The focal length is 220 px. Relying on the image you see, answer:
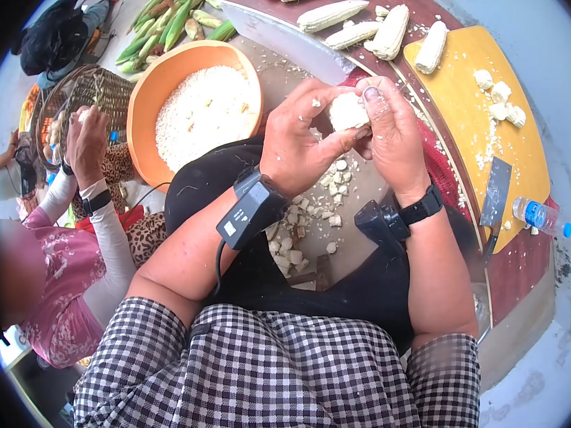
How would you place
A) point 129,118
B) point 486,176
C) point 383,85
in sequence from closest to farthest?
point 383,85, point 486,176, point 129,118

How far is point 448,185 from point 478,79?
0.314 m

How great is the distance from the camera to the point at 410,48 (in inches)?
13.04

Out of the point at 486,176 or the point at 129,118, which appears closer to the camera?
the point at 486,176

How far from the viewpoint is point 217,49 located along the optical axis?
0.606m

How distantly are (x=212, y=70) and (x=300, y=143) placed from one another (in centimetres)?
71.2

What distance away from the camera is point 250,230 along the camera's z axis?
0.613 ft

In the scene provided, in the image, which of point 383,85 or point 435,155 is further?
point 435,155

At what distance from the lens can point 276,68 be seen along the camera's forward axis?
66.9 centimetres

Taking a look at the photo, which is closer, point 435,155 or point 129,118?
point 435,155

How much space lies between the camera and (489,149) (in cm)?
35.0

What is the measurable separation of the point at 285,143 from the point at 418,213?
15.0cm

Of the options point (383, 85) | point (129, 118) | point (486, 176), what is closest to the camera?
point (383, 85)

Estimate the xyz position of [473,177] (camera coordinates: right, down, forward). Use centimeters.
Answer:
(45.2, -9.2, 37.7)

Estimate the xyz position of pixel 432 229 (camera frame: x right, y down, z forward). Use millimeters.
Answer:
(154, 16, 191)

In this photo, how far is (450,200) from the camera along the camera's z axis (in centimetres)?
44.0

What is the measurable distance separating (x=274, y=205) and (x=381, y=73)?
427 mm

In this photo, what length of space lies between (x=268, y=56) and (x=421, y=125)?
0.601 metres

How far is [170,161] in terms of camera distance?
2.344ft

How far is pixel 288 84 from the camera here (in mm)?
670

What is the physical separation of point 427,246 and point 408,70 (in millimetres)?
417

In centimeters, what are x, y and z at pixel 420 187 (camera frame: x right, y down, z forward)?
(13.3, -2.7, 18.6)

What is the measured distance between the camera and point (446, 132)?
37.7cm
